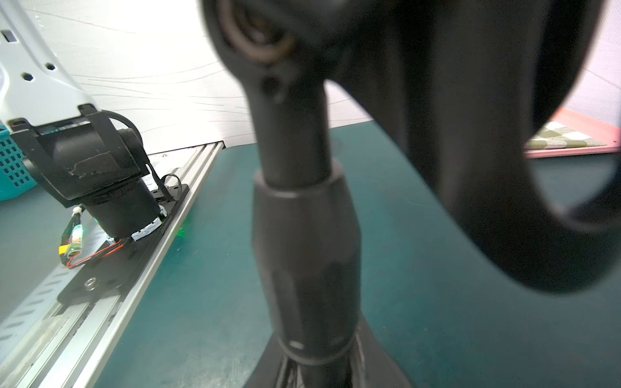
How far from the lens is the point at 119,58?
468mm

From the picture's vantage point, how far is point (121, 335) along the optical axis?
7.87 inches

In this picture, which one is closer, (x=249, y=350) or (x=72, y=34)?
(x=249, y=350)

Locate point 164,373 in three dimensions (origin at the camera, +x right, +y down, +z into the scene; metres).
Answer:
(-0.118, 0.134, 0.170)

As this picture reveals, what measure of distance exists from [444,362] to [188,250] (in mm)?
285

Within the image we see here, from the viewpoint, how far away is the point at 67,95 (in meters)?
0.205

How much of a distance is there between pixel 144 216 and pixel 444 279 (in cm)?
35.4

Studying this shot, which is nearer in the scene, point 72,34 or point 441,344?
point 441,344

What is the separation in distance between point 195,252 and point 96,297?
9.7 cm

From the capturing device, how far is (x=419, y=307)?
0.187 m

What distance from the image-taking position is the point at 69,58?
463 millimetres

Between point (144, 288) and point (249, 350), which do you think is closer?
point (249, 350)

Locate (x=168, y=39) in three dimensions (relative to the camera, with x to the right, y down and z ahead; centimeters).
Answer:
(-31.0, -29.8, 45.9)

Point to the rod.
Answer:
(302, 234)

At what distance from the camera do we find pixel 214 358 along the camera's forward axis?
0.573 feet

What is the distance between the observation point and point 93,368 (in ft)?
0.586

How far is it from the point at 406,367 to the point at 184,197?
1.240 ft

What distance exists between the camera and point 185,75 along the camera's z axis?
0.493 m
